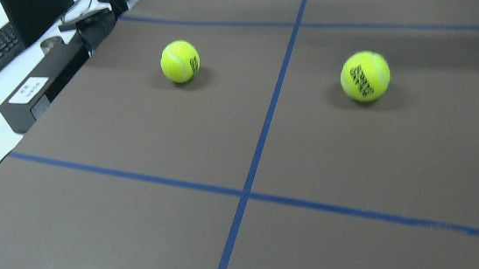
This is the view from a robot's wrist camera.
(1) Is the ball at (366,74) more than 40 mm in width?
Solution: Yes.
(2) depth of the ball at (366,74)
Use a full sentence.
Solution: The distance between the lens and the ball at (366,74) is 22.8 in.
